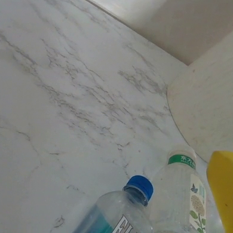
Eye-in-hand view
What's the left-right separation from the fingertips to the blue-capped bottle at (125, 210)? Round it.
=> right: 3 cm
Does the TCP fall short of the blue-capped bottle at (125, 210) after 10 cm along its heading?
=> no
